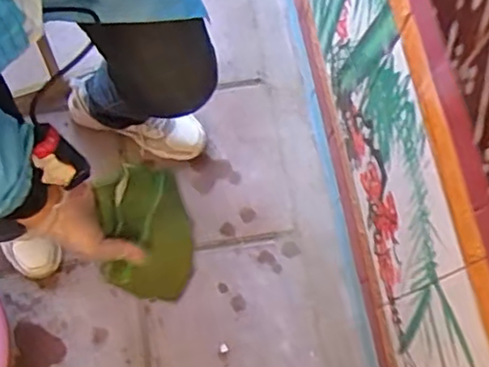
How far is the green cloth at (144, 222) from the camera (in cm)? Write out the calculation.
Edges: (143, 164), (143, 298)
Physical size ≈ 15.4 cm
Apparent size = 298 − 164 = 134 px
Focal length ≈ 640 px
Distance from the camera = focal length × physical size ÷ apparent size = 640 × 15.4 ÷ 134 = 73.6 cm
